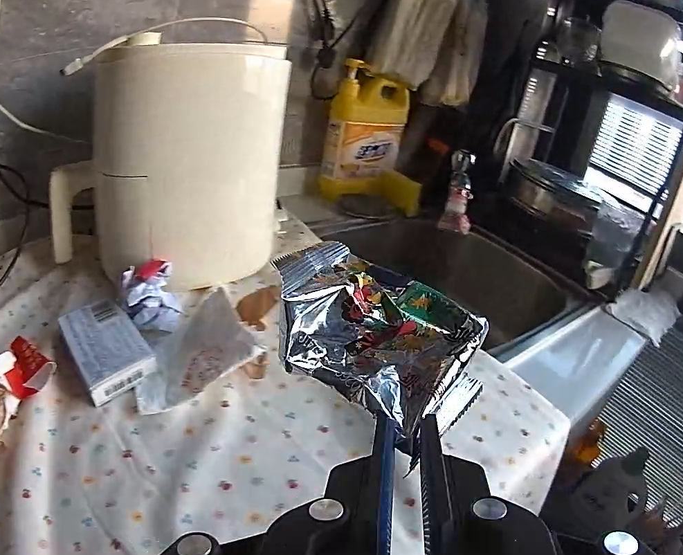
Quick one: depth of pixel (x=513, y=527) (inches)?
2.5

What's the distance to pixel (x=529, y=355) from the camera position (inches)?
16.6

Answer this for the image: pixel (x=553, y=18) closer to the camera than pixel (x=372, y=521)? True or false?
false

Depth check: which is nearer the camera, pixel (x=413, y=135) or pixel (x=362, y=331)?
pixel (x=362, y=331)

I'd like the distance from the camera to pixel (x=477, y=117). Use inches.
29.6

